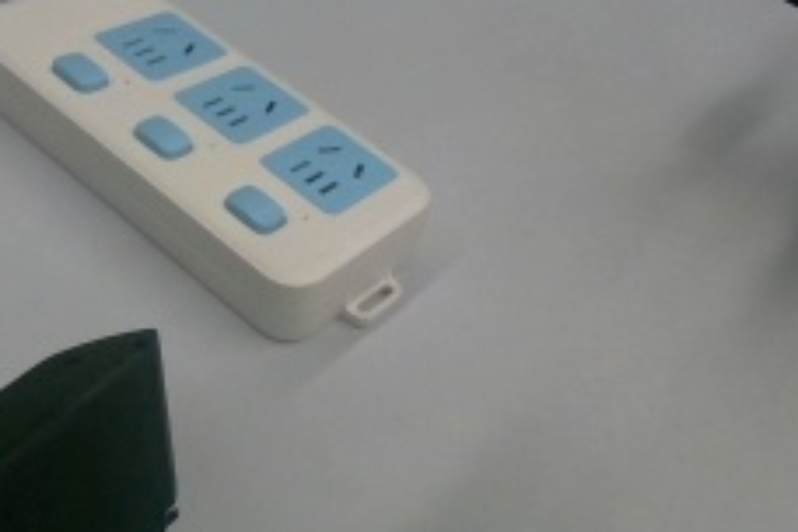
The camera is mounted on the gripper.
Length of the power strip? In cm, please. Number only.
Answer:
17.4
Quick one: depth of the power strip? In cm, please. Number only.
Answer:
23.7
